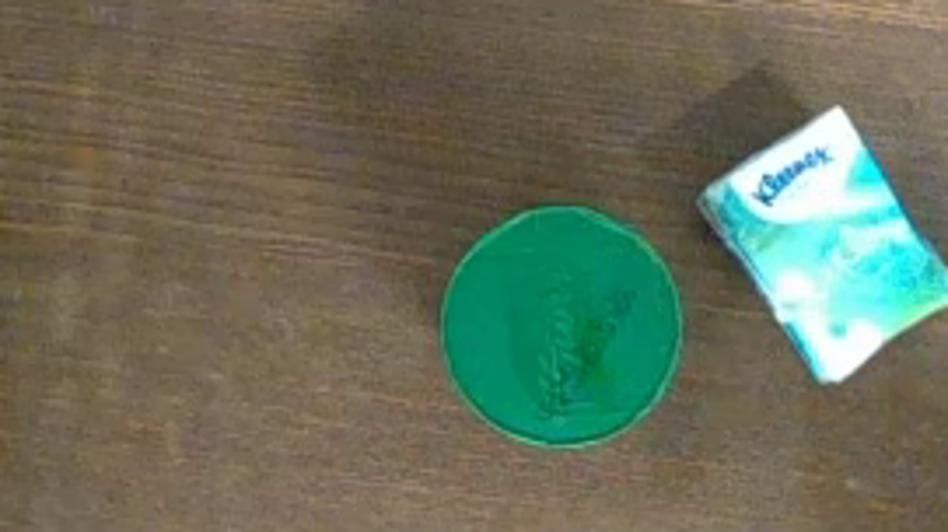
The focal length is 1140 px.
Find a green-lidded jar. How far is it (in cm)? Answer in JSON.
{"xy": [564, 316], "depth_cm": 31.0}
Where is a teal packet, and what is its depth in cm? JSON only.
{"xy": [806, 211], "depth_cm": 36.1}
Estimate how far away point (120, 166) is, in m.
0.400
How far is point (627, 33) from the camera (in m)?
0.395
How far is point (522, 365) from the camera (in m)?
0.310
